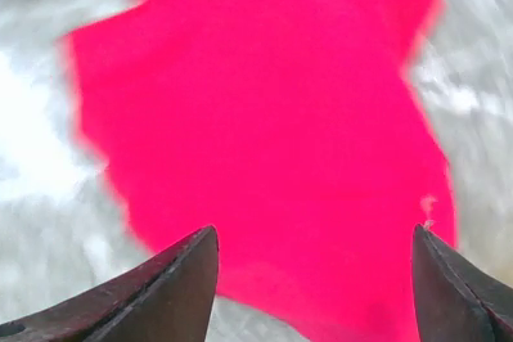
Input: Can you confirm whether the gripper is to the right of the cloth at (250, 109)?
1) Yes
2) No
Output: 1
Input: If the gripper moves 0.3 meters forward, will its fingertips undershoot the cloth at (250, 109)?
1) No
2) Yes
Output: 1
